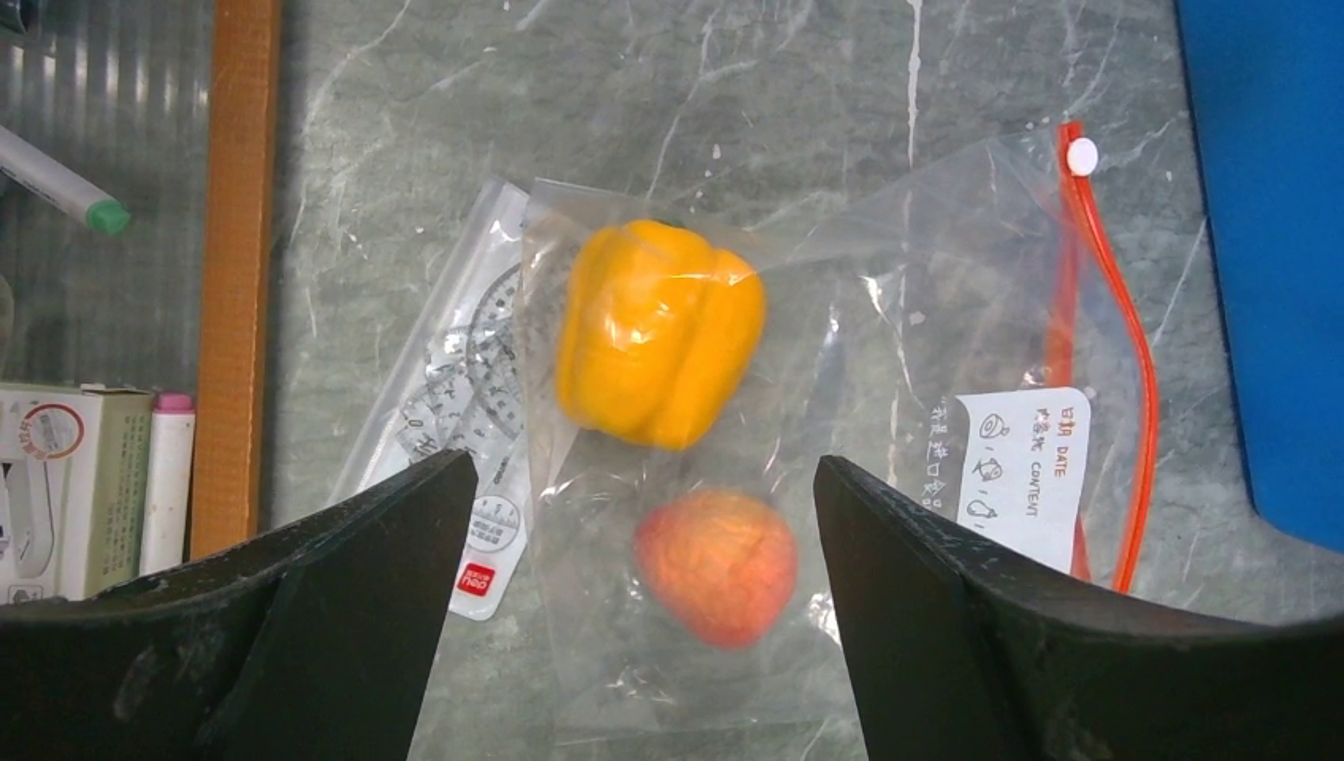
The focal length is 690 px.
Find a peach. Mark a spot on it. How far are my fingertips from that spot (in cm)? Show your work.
Where the fingertips would meet: pixel (642, 465), depth ≈ 14.9 cm
Peach: pixel (715, 550), depth ≈ 26.6 cm
Ahead = object depth − fingertip depth = 26.6 − 14.9 = 11.7 cm
Right of the fingertips ≈ 2.4 cm
Down from the fingertips ≈ 4.7 cm
Total distance = √(ahead² + right² + down²) = √(11.7² + 2.4² + 4.7²) = 12.8 cm
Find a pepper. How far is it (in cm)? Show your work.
Pixel: (664, 308)
Opposite edges: (619, 438), (690, 232)
Apparent size = √((690 − 619)² + (438 − 232)²) = 218 px
Physical size ≈ 8.0 cm
Distance = focal length × physical size ÷ apparent size = 690 × 8.0 ÷ 218 = 25.3 cm
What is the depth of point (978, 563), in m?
0.086
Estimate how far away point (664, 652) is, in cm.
31.6
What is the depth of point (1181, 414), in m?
0.381
